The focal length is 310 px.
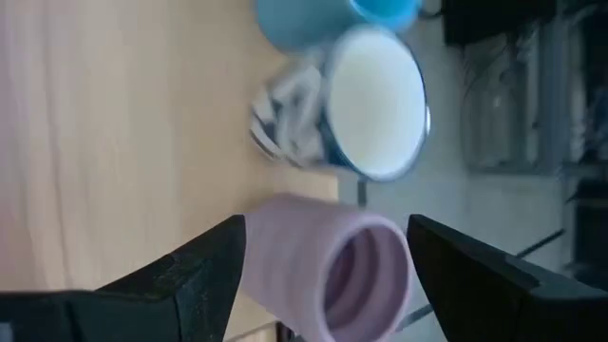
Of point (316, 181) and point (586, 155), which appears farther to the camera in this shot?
point (586, 155)

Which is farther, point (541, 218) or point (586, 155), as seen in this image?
point (541, 218)

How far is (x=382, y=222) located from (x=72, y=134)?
0.609 feet

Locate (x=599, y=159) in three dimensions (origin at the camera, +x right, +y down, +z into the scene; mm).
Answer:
(1829, -79, 1880)

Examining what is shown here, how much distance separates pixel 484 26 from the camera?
74.75 inches

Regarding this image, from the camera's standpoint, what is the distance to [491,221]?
2.557 m

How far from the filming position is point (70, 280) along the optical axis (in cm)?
17.7

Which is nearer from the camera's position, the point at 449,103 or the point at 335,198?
the point at 335,198

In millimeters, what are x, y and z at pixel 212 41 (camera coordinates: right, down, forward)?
(-64, -93, 220)

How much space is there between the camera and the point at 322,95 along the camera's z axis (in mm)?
164

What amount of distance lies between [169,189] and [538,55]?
2.457 metres

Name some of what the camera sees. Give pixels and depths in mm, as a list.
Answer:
- lilac mug [323, 266]: 158 mm

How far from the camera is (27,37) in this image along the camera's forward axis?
6.44 inches

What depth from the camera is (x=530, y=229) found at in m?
3.031

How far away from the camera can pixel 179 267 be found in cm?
6.8

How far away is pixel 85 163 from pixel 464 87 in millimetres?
2517

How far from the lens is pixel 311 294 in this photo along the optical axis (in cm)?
15.5

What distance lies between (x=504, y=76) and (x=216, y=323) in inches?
108.72
